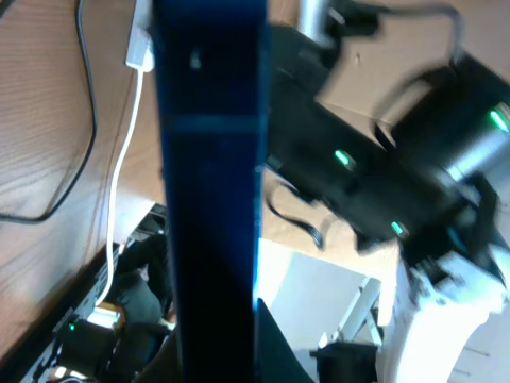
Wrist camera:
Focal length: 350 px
- approach-axis distance from the jaw tips to the white adapter: 40 centimetres
- Wrist image vertical direction from the gripper axis for the white adapter: up
- the white adapter side-to-side offset from the gripper axis: left 11 centimetres
